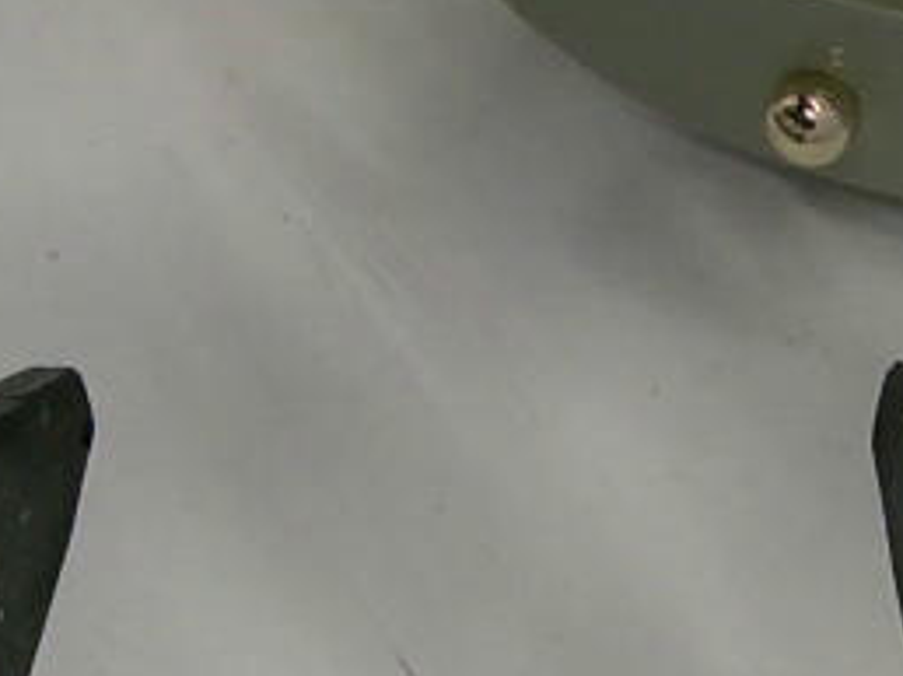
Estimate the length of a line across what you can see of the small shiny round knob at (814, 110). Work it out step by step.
Actual span: about 2.2 cm
Opposite edges: (796, 166), (826, 76)
Apparent span = sqrt((826 - 796)^2 + (166 - 76)^2) = 95 px
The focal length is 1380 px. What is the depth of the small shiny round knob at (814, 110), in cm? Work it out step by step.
Depth = focal length * actual span / apparent span = 1380 * 2.2 / 95 = 32.0 cm
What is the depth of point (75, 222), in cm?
41.7
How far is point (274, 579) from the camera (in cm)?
34.7
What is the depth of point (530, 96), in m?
0.416
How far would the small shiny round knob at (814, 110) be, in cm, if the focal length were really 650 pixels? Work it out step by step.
Depth = focal length * actual span / apparent span = 650 * 2.2 / 95 = 15.1 cm
